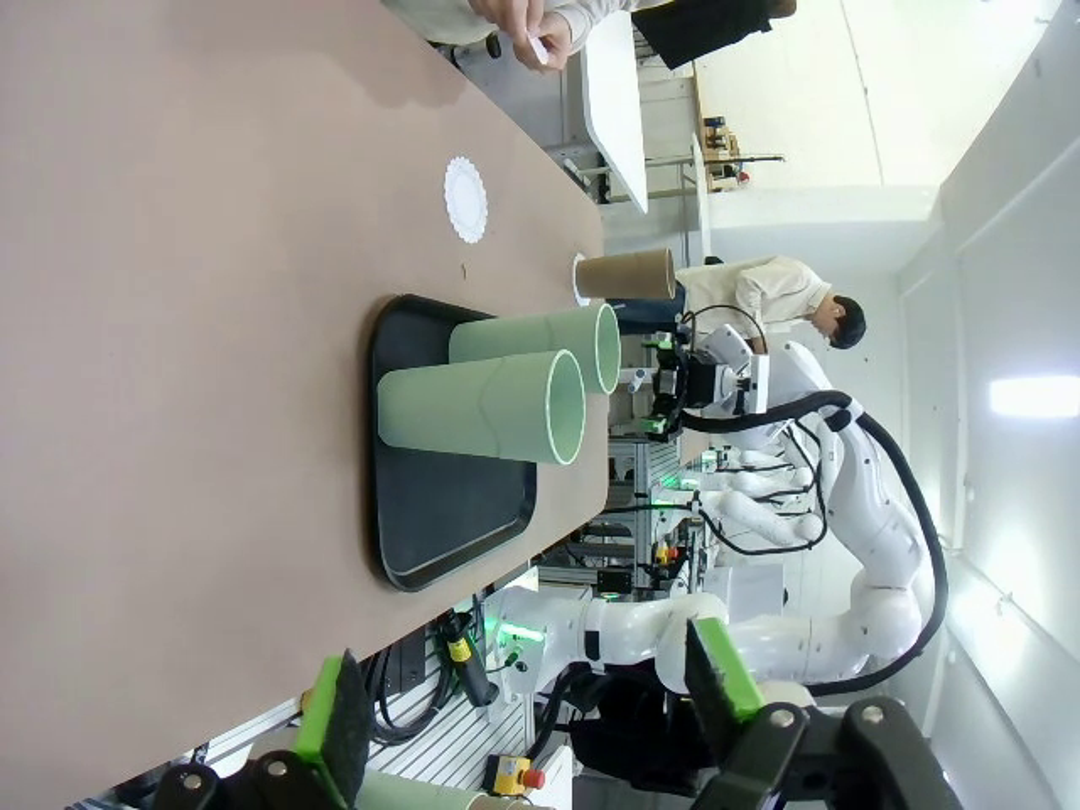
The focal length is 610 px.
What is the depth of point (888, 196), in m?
2.979
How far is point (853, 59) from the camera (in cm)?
298.2
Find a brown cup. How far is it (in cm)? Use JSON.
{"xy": [626, 272], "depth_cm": 97.1}
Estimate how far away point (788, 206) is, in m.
3.172
